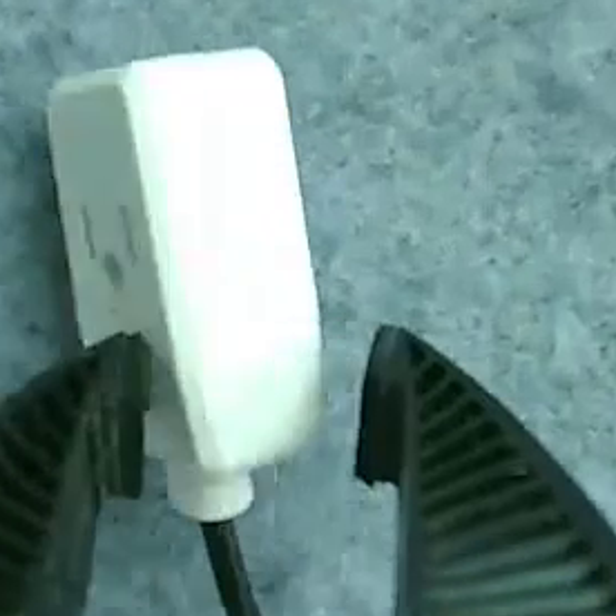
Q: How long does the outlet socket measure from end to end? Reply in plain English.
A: The longest side of the outlet socket is approximately 5.4 cm.
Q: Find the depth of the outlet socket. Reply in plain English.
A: Relative to the camera, the outlet socket sits at a depth of 11.1 cm.
